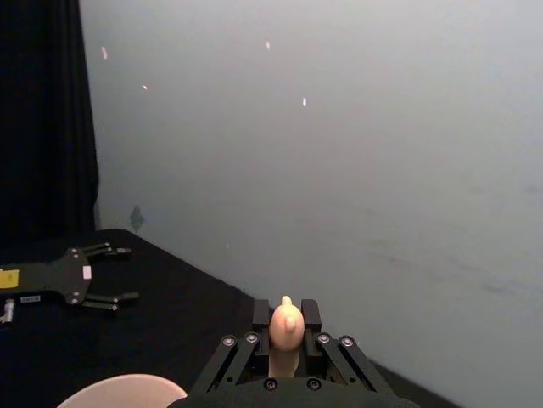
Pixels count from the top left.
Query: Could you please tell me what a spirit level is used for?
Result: A spirit level is used to check whether a surface is perfectly horizontal or vertical.
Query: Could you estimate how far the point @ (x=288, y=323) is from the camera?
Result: 142 millimeters.
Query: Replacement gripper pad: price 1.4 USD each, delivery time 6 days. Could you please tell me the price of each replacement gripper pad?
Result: Each replacement gripper pad costs 1.4 USD.
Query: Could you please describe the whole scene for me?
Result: A black gripper in the foreground holds a smooth, pale, rounded object between its fingers, with part of a pale round item at the bottom edge. Another dark gripper with a yellow label is on the left over a black surface. Behind them are a plain grey wall with a few light marks and a dark curtain.
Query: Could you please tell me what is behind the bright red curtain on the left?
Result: The curtain on the left is actually black rather than red, and what is behind it can't be seen.
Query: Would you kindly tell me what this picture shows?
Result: It shows a robot gripper holding a pale, rounded object in front of a grey wall, with a second gripper off to the left.
